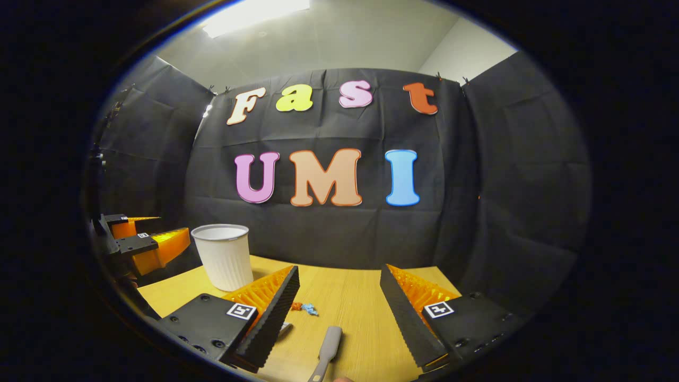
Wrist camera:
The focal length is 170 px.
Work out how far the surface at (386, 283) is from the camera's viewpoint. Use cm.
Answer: 13.4 cm, roughly.
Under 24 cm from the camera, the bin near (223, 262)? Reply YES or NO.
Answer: NO.
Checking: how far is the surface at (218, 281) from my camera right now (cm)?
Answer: Depth: 40.8 cm.
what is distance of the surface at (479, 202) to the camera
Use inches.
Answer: The camera is 27.3 in from the surface at (479, 202).
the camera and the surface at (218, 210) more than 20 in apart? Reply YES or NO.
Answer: YES.
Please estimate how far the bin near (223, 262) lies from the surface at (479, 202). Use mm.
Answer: My estimate is 1159 mm.
